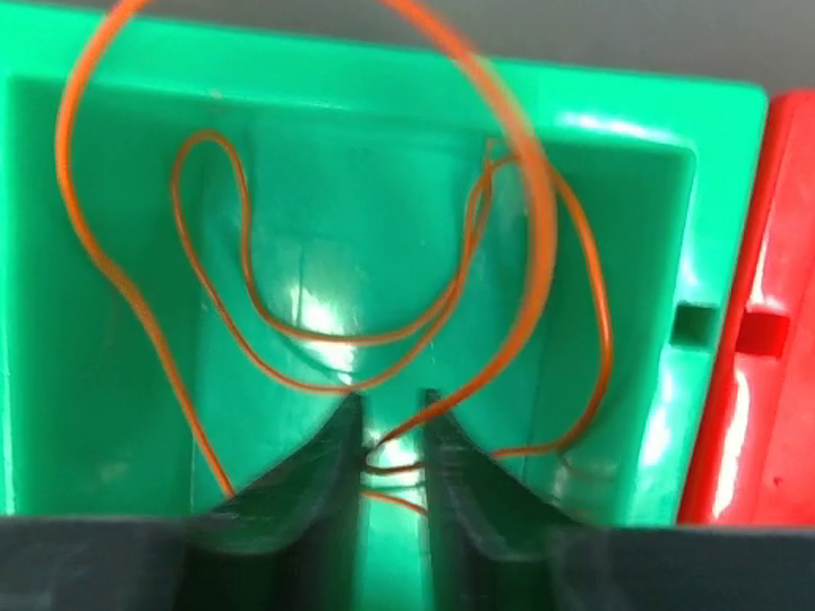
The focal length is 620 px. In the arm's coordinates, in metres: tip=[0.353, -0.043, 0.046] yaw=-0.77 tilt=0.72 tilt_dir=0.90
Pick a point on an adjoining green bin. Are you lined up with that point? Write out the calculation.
Adjoining green bin: pixel (362, 139)
Spot straight below the gripper: (403, 374)
Gap right in the image ≈ -0.011 m
Gap up in the image ≈ 0.065 m
Image right, in the arm's axes = (cos(yaw), sin(yaw)) = (cos(-0.77), sin(-0.77)) = (0.718, -0.696)
Image up, in the arm's axes = (-sin(yaw), cos(yaw)) = (0.696, 0.718)
Move = gap right × image right + gap up × image up = -0.011 × (0.718, -0.696) + 0.065 × (0.696, 0.718) = (0.037, 0.054) m
Goal = tip + move = (0.353, -0.043) + (0.037, 0.054) = (0.390, 0.011) m
Length of the move = √(0.037² + 0.054²) = 0.065 m
Lined up (within 0.02 m)? 0.065 ≥ 0.02, so no
